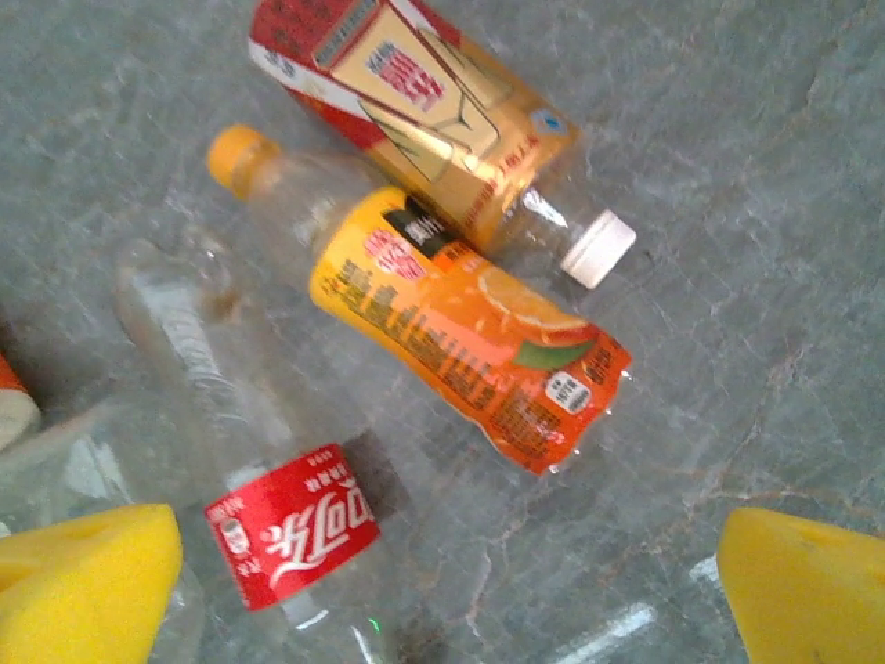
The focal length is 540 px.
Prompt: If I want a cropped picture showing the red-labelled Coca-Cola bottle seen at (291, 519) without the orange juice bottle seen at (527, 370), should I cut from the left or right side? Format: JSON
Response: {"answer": "right"}

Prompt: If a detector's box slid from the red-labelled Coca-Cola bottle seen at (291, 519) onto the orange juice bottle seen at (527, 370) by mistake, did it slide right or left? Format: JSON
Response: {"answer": "right"}

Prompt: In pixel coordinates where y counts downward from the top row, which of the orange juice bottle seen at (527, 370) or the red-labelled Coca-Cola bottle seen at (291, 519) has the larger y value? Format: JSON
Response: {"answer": "the red-labelled Coca-Cola bottle"}

